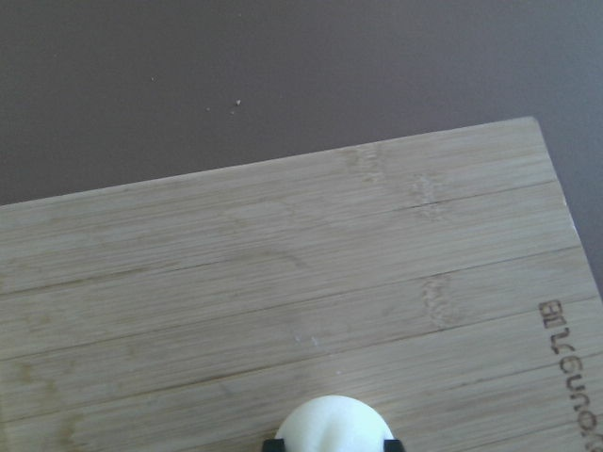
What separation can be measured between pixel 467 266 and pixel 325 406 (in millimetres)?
84

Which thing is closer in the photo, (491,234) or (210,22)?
(491,234)

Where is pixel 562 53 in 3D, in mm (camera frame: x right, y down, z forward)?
(143, -96, 238)

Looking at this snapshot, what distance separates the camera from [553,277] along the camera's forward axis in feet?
0.619

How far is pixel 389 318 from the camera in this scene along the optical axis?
18.0cm

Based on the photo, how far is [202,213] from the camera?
187mm

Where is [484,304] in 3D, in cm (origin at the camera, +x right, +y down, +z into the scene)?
(7.7, 3.2, 18.4)

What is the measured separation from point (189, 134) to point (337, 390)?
0.445ft

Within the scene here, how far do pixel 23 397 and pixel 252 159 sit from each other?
0.135 meters

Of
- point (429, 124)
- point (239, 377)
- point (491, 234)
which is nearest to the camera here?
point (239, 377)

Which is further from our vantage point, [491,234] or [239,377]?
[491,234]

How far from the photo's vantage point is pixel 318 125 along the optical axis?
218 millimetres

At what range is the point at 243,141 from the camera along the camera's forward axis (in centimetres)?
21.4

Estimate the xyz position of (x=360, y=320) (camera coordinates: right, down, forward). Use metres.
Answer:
(0.024, 0.038, 0.179)

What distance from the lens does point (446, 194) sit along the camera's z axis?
0.196m

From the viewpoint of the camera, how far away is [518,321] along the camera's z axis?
0.183 meters

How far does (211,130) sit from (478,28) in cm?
15.5

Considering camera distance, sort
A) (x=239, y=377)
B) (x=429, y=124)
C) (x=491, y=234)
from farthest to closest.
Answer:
(x=429, y=124)
(x=491, y=234)
(x=239, y=377)

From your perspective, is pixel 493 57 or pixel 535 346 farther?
pixel 493 57

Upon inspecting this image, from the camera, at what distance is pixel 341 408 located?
0.157 metres

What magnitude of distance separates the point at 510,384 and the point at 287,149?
14.1 cm

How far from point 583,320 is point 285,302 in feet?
0.413

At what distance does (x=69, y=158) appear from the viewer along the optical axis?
0.677 ft
